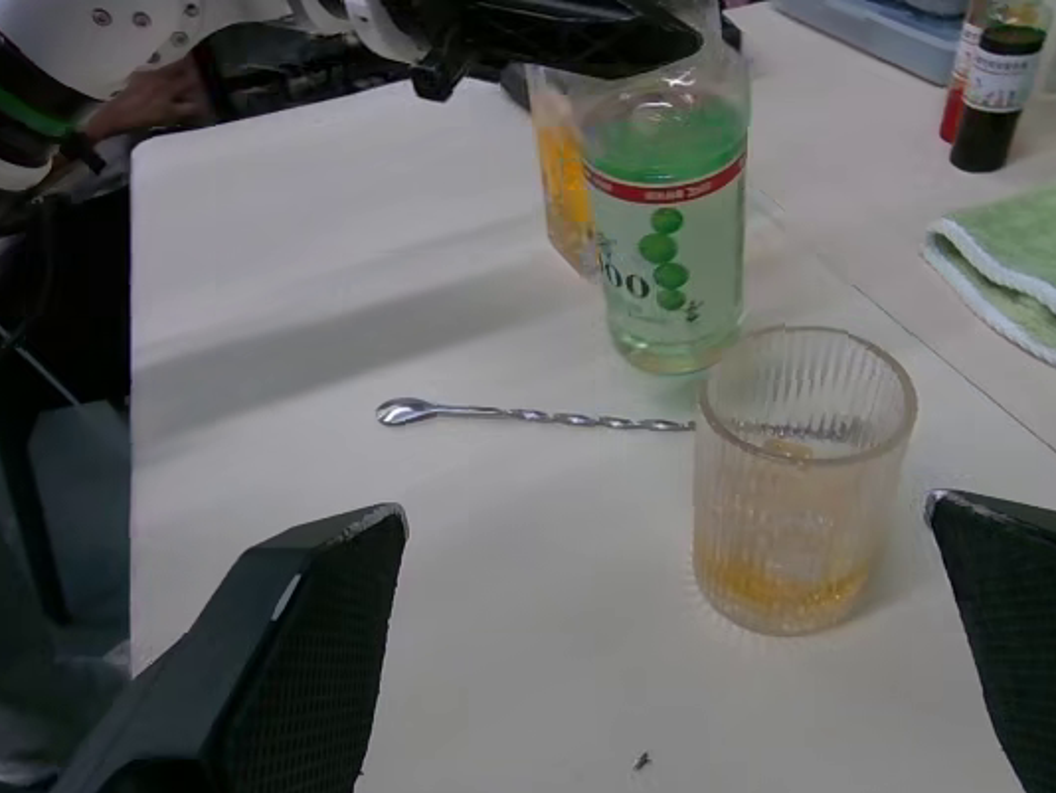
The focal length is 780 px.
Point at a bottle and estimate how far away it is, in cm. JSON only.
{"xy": [667, 129], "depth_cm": 28.2}
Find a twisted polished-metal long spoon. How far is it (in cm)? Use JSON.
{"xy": [404, 410], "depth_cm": 39.3}
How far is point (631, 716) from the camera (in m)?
0.28
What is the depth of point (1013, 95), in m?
0.49
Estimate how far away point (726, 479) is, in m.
0.26
